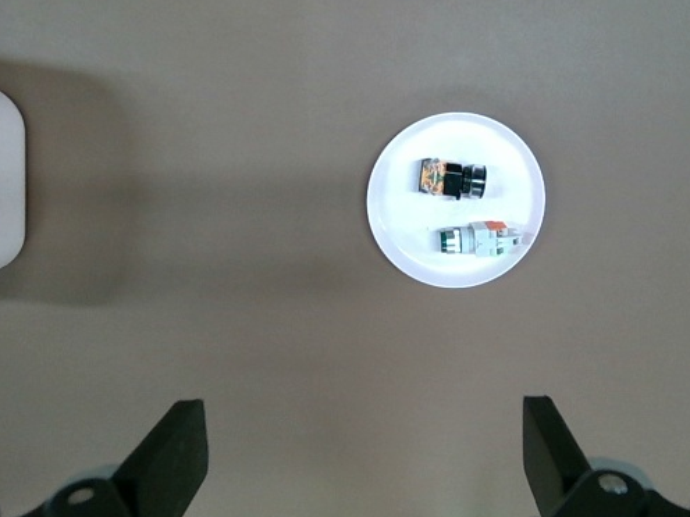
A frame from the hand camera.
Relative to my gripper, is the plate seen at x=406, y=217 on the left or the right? right
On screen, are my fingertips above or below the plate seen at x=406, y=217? below
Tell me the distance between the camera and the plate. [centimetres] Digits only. 56.9
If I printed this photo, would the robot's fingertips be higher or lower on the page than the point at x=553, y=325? lower
